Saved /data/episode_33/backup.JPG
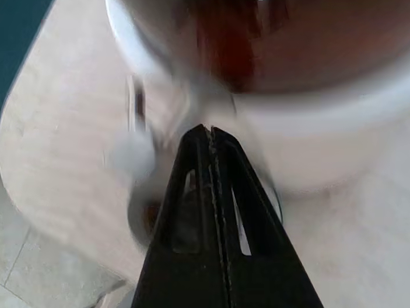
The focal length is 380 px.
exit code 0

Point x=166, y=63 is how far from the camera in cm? Somewhere near 19.3 centimetres.
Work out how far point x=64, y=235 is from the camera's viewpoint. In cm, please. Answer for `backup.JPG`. It's 46.6 centimetres away.
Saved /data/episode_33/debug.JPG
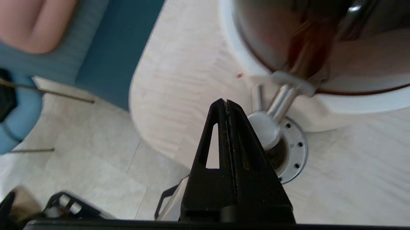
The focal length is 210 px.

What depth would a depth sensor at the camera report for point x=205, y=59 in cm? Close to 46.9 centimetres.
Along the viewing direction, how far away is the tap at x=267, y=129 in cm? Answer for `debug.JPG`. Roughly 14.5 centimetres.
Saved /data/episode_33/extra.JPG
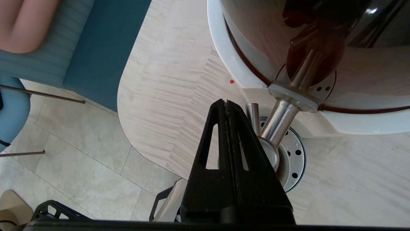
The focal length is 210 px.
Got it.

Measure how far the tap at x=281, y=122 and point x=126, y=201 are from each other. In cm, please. Approximately 147.4 centimetres.
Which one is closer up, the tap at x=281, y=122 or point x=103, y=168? I'd say the tap at x=281, y=122.
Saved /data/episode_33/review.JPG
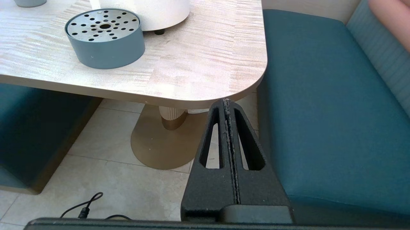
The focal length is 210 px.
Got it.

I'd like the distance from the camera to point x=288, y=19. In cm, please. Maybe 107.0 centimetres.
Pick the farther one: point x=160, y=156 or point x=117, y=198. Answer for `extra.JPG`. It would be point x=117, y=198.
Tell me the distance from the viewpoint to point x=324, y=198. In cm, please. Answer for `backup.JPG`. Roughly 41.2 centimetres from the viewpoint.
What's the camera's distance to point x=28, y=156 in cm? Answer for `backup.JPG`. Roughly 50.7 centimetres.
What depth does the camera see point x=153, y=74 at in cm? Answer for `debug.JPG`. The depth is 51.0 centimetres.
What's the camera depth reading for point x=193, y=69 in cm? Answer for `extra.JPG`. Approximately 44.0 centimetres.
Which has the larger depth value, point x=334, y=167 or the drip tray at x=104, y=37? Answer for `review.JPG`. Point x=334, y=167, I'd say.
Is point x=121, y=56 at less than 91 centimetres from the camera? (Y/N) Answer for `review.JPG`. Y
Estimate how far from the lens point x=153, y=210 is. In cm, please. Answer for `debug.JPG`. Its depth is about 132.6 centimetres.
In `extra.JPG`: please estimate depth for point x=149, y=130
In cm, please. About 45.9 centimetres from the camera.
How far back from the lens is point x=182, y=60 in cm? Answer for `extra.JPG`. Roughly 45.0 centimetres.
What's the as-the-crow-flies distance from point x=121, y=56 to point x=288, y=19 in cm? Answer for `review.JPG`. That's roughly 99.0 centimetres.
